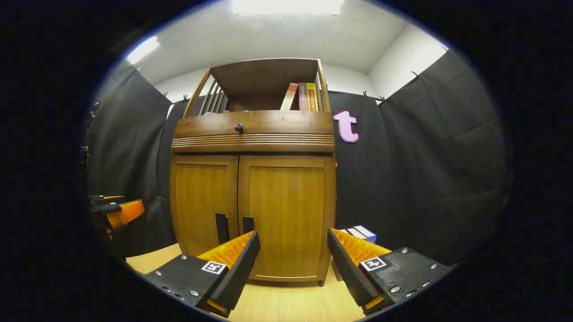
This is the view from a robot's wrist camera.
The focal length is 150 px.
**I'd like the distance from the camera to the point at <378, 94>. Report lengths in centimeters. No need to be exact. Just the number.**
154

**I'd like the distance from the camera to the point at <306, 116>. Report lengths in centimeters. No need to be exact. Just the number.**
43

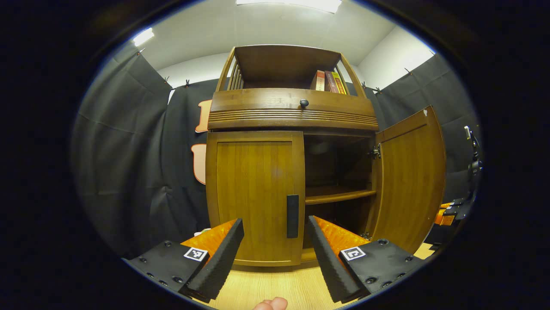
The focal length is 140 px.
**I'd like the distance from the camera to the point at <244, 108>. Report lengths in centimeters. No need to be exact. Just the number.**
37

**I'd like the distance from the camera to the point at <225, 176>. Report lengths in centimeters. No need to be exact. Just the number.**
35

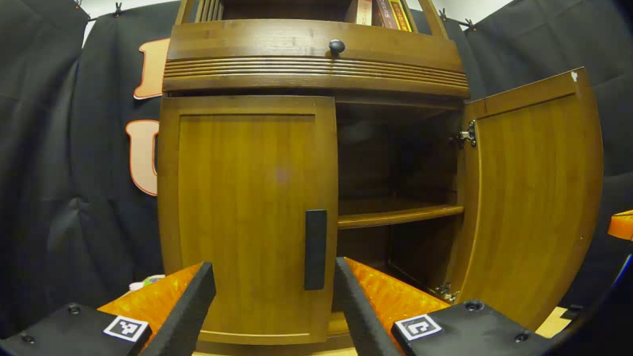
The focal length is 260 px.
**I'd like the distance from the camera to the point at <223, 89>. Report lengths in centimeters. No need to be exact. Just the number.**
34

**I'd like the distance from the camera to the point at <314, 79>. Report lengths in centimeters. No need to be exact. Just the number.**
36

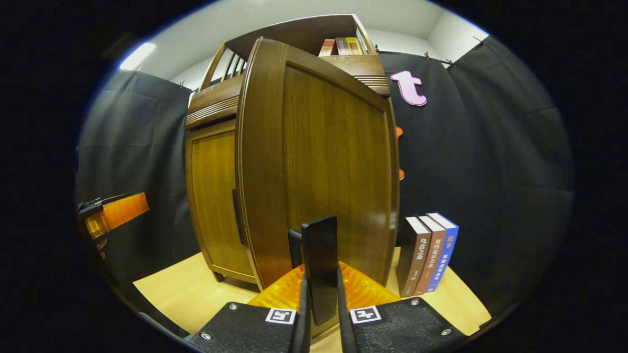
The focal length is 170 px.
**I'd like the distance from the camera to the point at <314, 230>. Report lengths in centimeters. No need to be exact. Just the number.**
11

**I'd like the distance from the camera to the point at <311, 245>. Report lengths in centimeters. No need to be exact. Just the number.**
11

